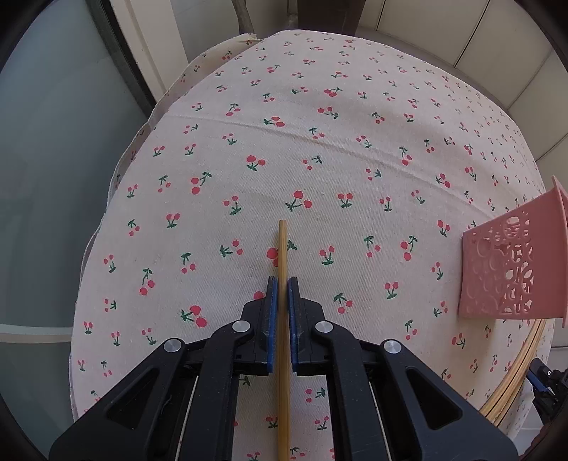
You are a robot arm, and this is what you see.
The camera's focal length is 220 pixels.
Prompt: Can you tell me which is farther away, the spot at pixel (394, 179) or the spot at pixel (311, 378)?
A. the spot at pixel (311, 378)
B. the spot at pixel (394, 179)
Response: B

Prompt: From the camera's point of view, is the spot at pixel (463, 181) or the spot at pixel (447, 342) farther away?
A. the spot at pixel (463, 181)
B. the spot at pixel (447, 342)
Response: A

Prompt: Give me the direct distance from the spot at pixel (447, 342) to the spot at pixel (207, 247).
A. 182 mm
B. 79 mm
C. 52 mm
D. 120 mm
Response: A

Prompt: Relative to the camera, is the spot at pixel (186, 350) farther off than the spot at pixel (207, 247)?
A. No
B. Yes
Response: A

Prompt: Looking at this photo, what's the depth of the spot at pixel (316, 311)?
A. 90 mm
B. 50 mm
Response: A

Prompt: Please compute the straight-line distance between the spot at pixel (316, 311) and the spot at pixel (463, 181).
A. 389 mm
B. 842 mm
C. 179 mm
D. 83 mm
Response: C

